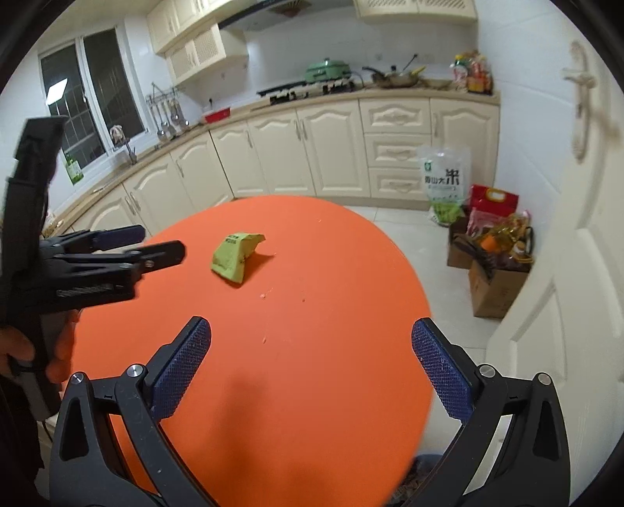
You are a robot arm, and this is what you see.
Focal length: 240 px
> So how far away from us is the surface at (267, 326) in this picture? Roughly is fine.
Around 220 mm
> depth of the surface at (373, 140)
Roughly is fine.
Around 1316 mm
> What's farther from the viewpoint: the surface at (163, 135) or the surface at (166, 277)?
The surface at (163, 135)
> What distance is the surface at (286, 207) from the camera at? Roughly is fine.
Around 390 mm
